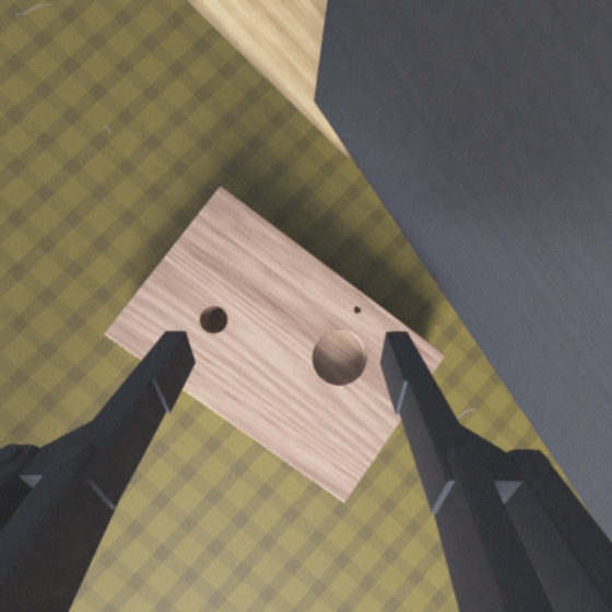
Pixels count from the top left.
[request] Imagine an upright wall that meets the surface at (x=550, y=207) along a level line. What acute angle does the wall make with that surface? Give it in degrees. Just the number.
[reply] 0
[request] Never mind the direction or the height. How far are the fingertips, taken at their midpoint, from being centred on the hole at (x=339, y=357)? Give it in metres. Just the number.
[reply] 0.03
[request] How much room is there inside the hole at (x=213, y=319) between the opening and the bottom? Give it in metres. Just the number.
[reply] 0.02
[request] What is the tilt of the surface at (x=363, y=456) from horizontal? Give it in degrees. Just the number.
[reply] 0
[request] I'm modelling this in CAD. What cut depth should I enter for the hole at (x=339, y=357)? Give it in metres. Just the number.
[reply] 0.01
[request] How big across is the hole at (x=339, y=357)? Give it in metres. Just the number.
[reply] 0.03
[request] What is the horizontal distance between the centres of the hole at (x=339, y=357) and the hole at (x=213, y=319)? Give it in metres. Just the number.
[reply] 0.08
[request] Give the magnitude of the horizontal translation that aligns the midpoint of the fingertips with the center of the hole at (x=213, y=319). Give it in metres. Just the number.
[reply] 0.04
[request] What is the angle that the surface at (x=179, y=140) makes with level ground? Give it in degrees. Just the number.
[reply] 0
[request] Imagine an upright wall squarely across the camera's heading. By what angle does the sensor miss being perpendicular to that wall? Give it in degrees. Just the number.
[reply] 5
